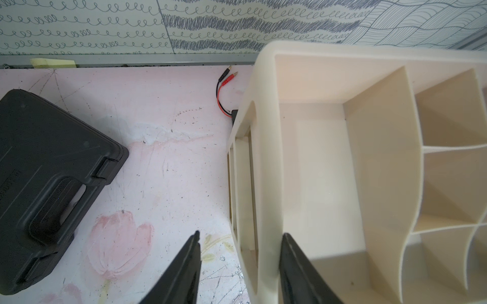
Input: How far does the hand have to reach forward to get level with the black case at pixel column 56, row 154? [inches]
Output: Looks like 6.6in.
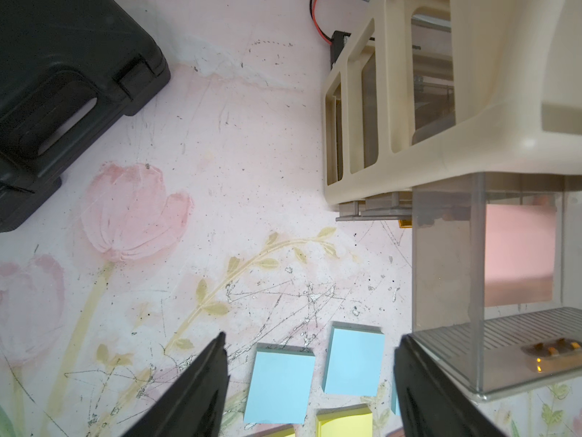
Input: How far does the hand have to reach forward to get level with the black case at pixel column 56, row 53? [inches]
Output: Looks like 7.5in.
